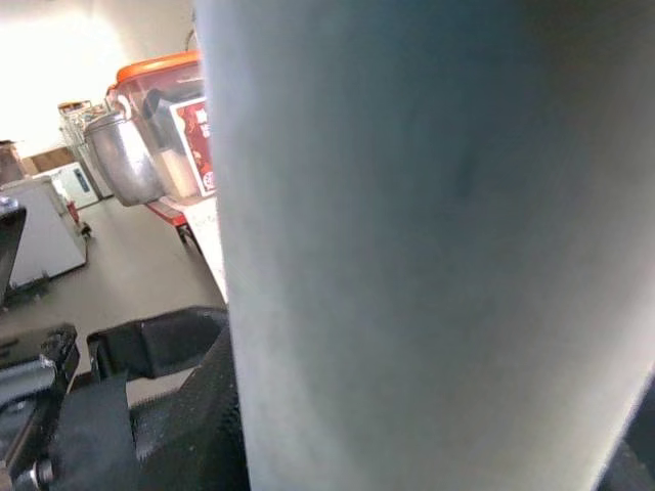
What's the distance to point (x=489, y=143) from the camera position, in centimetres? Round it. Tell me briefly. About 4 cm.
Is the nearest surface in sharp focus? No, it's blurry.
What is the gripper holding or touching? Unclear; a big grey object blocks the view.
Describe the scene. A large, smooth grey object fills most of the view, with black gripper parts at the lower left. Behind it is a room with a grey floor, a clear bin with an orange lid, a shiny metal container and white box-shaped items. A bright light shines in from the upper left.
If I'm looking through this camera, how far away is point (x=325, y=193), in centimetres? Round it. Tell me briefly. About 5 cm.
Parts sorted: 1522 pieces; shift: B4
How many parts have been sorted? 1522 pieces have been sorted.
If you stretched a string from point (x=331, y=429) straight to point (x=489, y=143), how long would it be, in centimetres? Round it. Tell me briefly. That's roughly 4 cm.
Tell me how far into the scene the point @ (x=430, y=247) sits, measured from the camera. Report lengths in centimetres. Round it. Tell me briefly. I'd estimate 4 cm.
